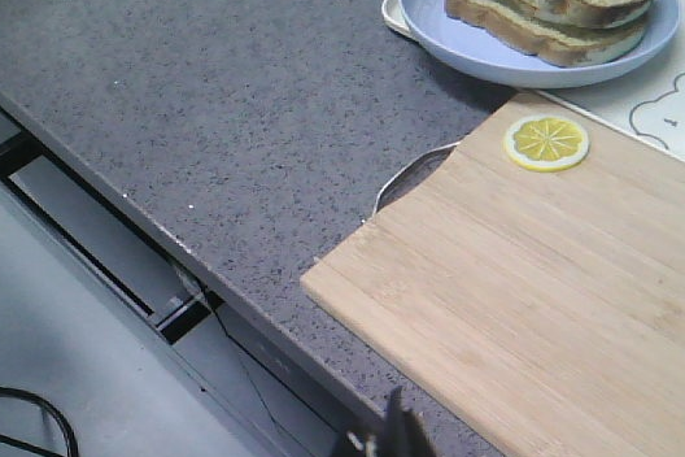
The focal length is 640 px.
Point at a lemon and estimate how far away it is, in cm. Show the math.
Location: (542, 142)
Opposite edges: (504, 143), (588, 143)
Apparent span = 588 - 504 = 84 px
Physical span: about 5.7 cm
Depth = focal length * physical span / apparent span = 640 * 5.7 / 84 = 43.4 cm
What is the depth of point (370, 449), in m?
0.100
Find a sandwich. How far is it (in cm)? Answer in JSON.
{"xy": [568, 31], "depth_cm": 49.0}
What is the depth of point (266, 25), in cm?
60.6
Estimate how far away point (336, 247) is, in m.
0.420
